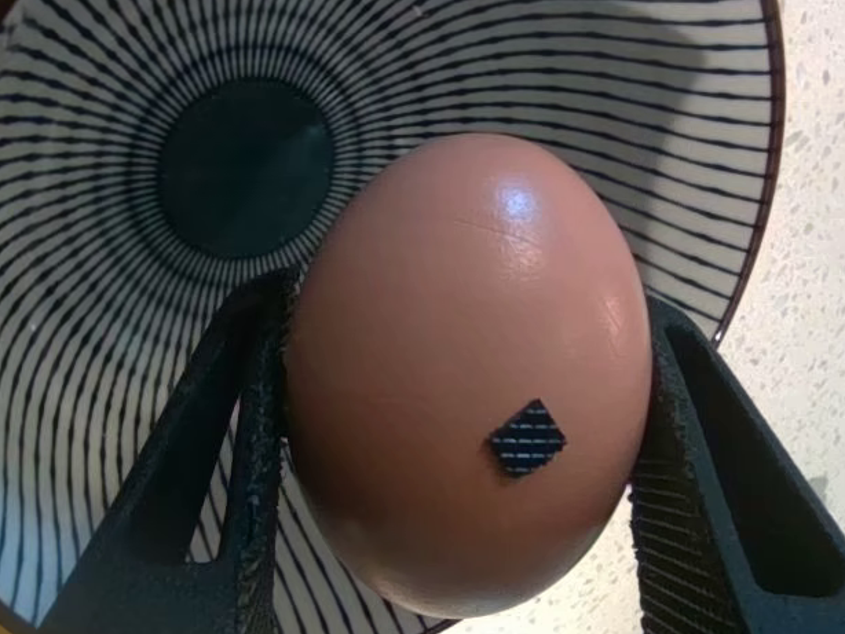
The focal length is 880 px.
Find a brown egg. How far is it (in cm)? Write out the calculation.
Position in the image: (472, 312)
Opposite edges: (288, 385), (650, 365)
Apparent size = sqrt((650 - 288)^2 + (385 - 365)^2) = 363 px
True size: about 4.1 cm
Distance = focal length * true size / apparent size = 880 * 4.1 / 363 = 9.9 cm
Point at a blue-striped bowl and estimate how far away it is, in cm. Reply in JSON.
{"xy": [247, 19], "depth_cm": 11.8}
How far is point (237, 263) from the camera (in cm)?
14.3
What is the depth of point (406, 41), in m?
0.128
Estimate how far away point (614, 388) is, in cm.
9.5
